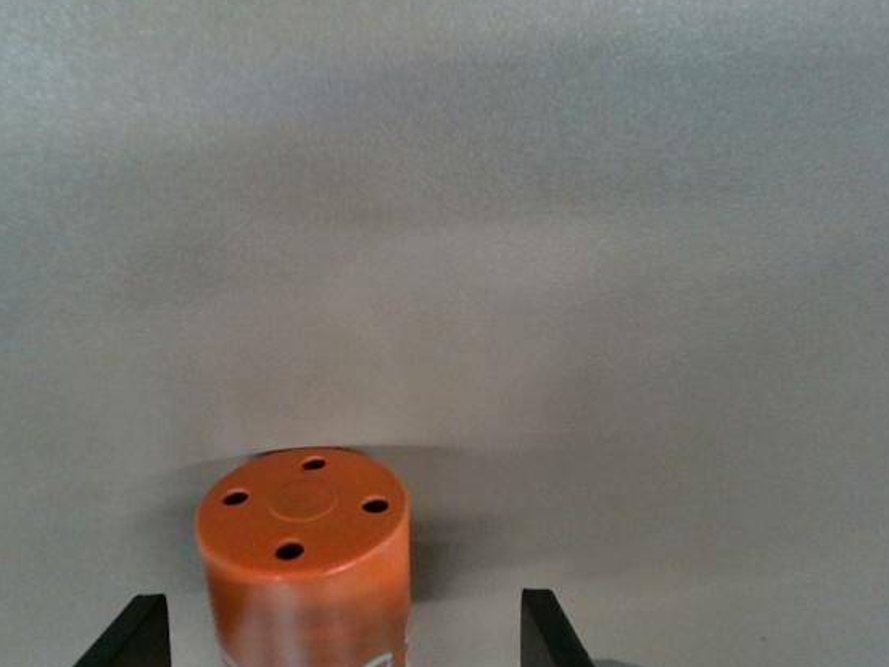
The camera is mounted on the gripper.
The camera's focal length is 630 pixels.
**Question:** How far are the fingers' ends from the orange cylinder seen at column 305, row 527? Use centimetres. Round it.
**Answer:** Around 5 cm, I'd say.

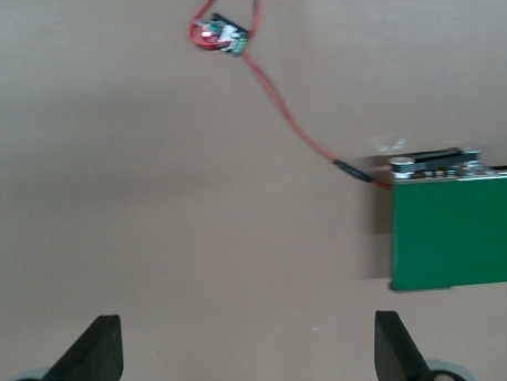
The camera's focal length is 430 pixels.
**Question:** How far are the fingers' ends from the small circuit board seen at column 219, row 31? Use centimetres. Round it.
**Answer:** Around 43 cm, I'd say.

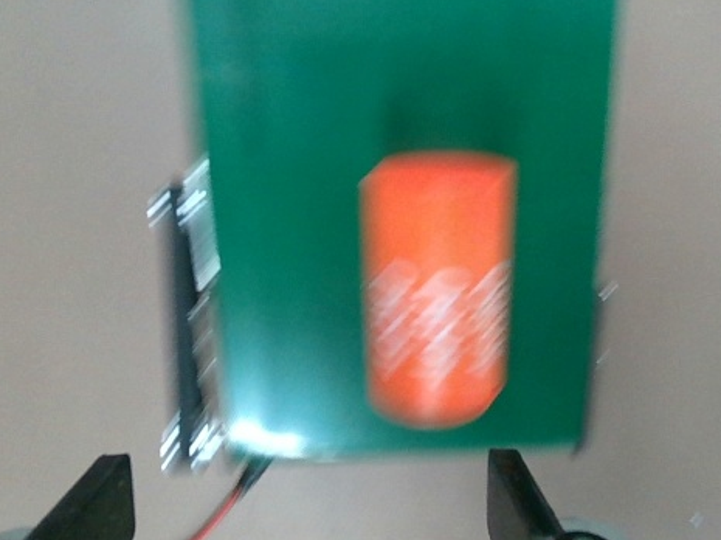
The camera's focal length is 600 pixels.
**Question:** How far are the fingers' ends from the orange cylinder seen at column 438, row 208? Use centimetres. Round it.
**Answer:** Around 8 cm, I'd say.

